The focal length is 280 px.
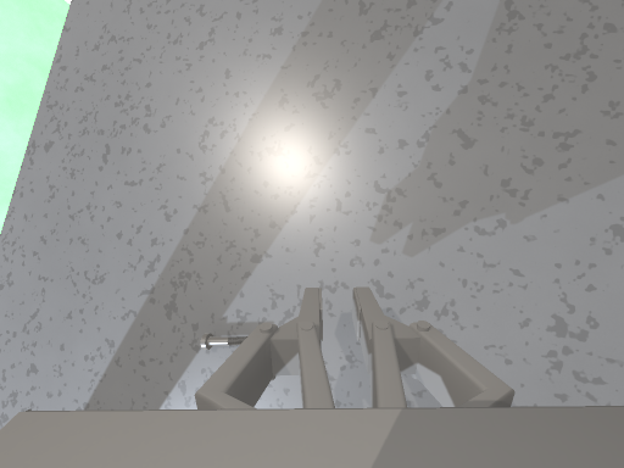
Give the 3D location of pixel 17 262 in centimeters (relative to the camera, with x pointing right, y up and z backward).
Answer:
(-23.6, -2.3, -22.9)

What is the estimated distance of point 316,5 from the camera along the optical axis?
7.46 inches

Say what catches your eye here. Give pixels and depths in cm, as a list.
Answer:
- bolt [212, 340]: 17.4 cm

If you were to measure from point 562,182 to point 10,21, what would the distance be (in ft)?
2.251

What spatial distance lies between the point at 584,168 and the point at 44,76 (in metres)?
0.694

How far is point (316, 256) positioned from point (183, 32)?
0.646ft

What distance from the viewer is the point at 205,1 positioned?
0.694ft

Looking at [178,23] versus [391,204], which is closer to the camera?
[391,204]

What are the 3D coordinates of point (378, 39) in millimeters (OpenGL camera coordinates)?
(41, 121, -177)

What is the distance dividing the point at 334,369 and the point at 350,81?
17.4cm

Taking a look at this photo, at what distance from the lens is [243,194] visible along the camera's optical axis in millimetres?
187

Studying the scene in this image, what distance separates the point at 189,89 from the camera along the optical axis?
207mm

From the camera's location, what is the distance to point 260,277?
17.8 centimetres

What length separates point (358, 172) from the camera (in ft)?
0.560

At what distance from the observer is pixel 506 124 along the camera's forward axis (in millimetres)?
154

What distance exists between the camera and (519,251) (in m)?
0.146
